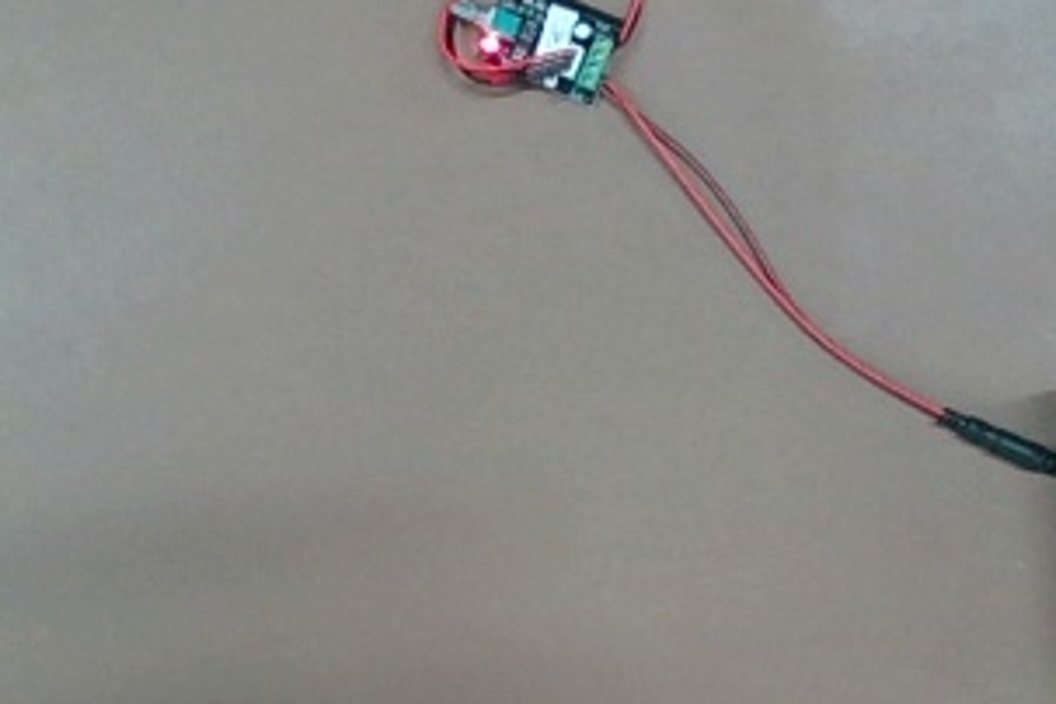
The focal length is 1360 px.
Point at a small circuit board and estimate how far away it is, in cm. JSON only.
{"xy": [541, 26], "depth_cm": 52.3}
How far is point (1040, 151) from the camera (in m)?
0.535
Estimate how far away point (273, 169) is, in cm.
54.3
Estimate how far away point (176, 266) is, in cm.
54.9
